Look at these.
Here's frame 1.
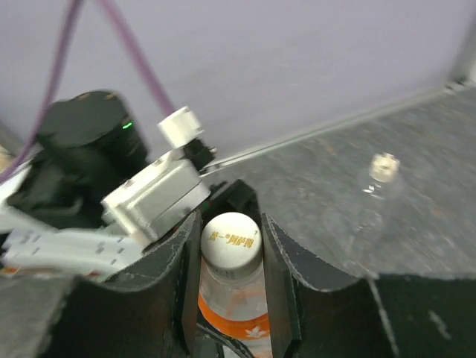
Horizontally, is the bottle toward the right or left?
right
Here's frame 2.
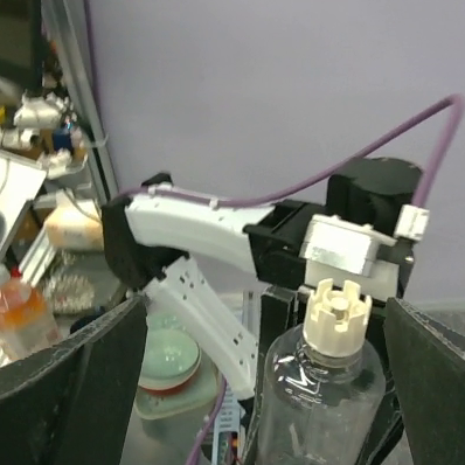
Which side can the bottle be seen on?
right
